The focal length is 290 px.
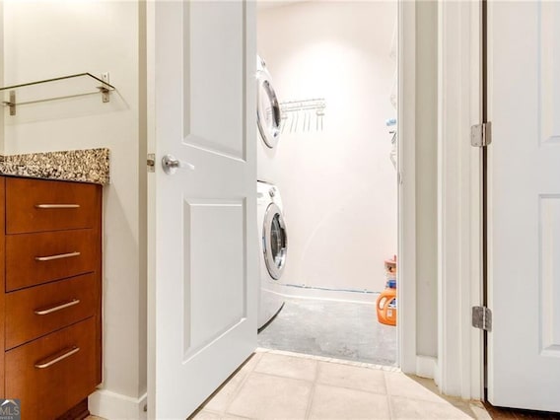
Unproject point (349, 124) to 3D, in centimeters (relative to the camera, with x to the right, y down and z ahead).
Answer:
(60, -74, 251)

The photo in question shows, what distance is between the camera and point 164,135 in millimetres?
875

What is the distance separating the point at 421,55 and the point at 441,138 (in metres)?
0.42

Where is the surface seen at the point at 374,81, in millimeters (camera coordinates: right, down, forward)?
(787, -1081, 2441)

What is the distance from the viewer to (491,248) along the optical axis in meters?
1.11

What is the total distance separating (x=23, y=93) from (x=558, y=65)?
2.04 metres

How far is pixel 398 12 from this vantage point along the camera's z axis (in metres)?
1.35

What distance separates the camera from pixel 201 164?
1.06 meters

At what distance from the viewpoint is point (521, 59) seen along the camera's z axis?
108 centimetres

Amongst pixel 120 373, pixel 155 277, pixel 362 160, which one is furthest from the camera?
pixel 362 160

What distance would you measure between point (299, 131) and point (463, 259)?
1.80 m

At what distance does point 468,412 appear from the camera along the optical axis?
1.09 meters

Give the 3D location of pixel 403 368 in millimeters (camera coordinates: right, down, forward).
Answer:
(568, 729, 1341)

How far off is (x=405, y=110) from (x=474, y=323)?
94 cm

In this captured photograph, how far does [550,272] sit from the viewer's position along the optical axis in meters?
1.05

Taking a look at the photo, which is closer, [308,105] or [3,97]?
[3,97]

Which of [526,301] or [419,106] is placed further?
[419,106]

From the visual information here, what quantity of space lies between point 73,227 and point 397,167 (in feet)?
4.40

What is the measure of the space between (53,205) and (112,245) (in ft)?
0.76

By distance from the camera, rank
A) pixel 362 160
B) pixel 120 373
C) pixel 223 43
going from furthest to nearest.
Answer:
1. pixel 362 160
2. pixel 223 43
3. pixel 120 373

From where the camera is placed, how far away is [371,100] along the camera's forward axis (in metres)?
2.45

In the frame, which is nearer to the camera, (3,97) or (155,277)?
(155,277)

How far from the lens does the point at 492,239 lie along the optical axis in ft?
3.64
